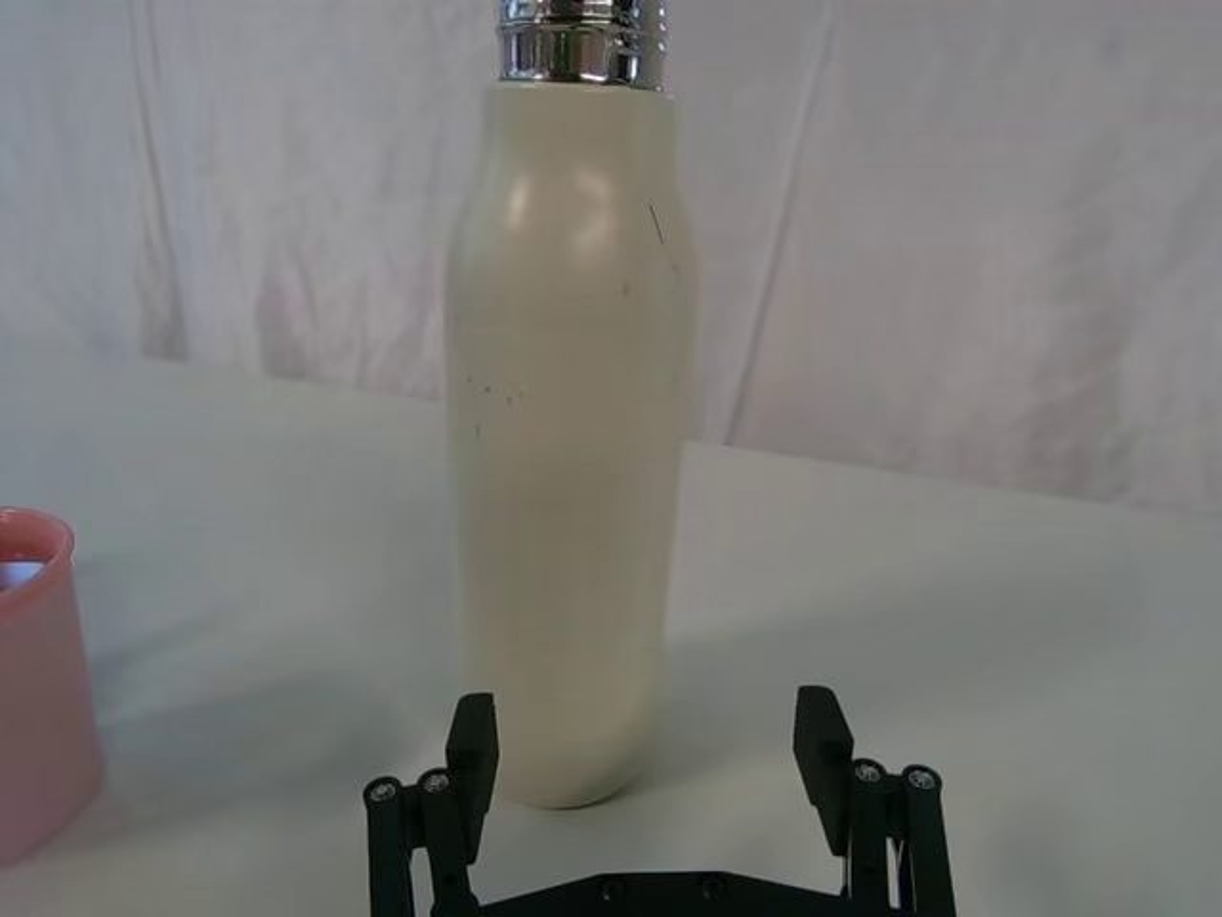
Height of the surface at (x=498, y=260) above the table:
16.8 centimetres
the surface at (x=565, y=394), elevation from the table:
13.9 centimetres
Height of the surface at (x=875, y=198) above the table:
16.8 centimetres
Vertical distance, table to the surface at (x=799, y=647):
0.0 centimetres
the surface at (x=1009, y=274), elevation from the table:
12.7 centimetres
